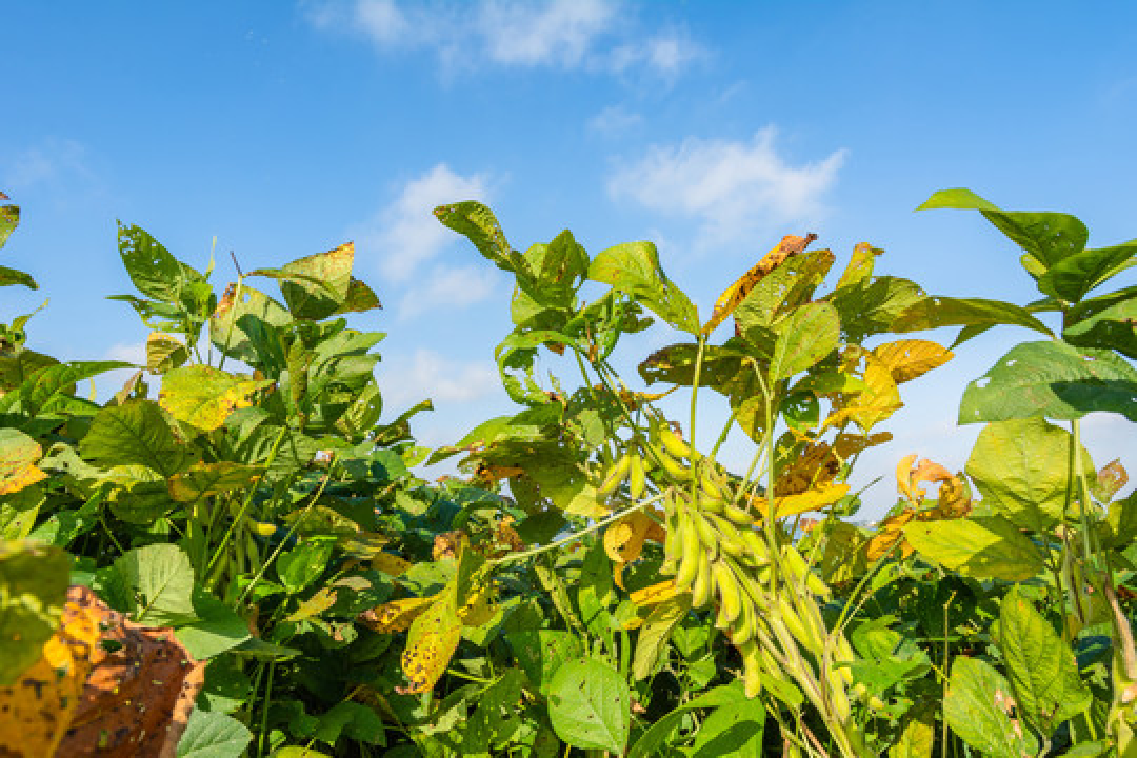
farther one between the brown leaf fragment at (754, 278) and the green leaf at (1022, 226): The brown leaf fragment.
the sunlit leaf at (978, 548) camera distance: 630 mm.
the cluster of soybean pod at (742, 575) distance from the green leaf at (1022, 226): 261 mm.
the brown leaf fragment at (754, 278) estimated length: 103 mm.
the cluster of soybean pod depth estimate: 574 mm.
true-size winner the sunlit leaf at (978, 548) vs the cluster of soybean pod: The cluster of soybean pod.
